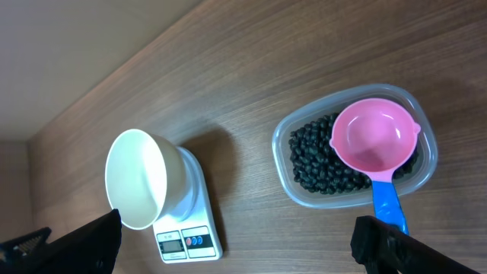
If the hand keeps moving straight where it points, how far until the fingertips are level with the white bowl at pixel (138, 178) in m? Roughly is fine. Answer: 0.33
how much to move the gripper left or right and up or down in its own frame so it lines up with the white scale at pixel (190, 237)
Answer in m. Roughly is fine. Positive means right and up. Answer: [-0.09, -0.28]
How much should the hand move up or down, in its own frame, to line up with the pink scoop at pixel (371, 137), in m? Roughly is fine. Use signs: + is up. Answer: -0.04
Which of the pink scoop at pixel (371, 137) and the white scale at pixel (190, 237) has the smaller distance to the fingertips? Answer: pink scoop
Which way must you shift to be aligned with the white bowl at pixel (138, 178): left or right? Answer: left
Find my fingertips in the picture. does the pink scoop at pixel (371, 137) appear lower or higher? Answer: higher
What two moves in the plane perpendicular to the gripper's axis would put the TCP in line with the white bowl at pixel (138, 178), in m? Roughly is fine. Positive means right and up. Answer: [-0.20, -0.20]
